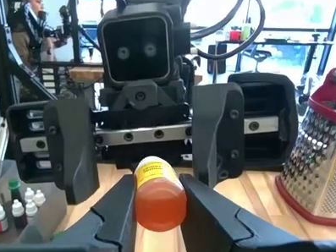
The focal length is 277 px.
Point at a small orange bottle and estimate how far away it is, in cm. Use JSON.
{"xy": [158, 199], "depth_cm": 8.9}
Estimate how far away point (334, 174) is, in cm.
44.2
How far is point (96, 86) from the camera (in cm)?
169.8
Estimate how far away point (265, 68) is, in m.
3.922
